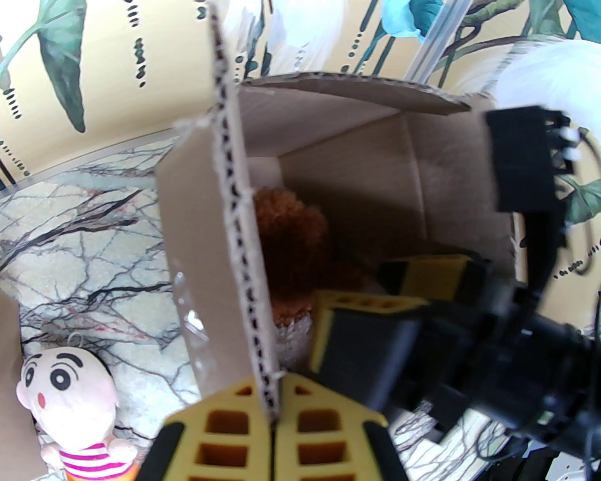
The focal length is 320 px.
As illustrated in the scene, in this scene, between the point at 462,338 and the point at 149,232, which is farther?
the point at 149,232

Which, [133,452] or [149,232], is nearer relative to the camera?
[133,452]

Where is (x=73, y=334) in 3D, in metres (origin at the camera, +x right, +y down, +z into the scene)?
(-0.231, 0.120, 0.292)

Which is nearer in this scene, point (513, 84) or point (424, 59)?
point (513, 84)

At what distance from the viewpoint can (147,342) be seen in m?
0.31

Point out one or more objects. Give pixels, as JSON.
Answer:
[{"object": "express box", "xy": [201, 263]}]

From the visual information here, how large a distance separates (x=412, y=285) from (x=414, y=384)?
81 mm

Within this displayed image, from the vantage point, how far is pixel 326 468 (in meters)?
0.05

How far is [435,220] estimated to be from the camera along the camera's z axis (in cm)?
19.2

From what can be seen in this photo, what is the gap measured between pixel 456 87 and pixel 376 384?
662 millimetres

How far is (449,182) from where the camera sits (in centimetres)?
17.9

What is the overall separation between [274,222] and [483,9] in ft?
2.00

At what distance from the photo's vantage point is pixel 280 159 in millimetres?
301

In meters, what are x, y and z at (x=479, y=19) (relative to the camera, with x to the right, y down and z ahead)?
(0.407, -0.417, 0.389)

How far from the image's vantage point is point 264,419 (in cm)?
6.3

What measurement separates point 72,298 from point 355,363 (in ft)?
1.12

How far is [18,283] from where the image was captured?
297 millimetres

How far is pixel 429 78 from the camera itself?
57.8cm
